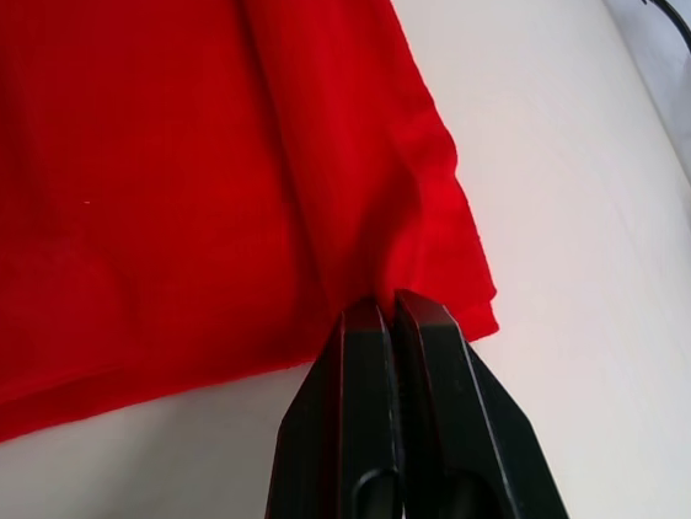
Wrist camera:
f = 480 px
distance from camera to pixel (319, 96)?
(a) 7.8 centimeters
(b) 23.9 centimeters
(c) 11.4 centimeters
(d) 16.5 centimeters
c
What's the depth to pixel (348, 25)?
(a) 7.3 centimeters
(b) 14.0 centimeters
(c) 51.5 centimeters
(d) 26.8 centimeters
b
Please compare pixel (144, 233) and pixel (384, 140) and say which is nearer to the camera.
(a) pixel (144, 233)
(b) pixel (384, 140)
a
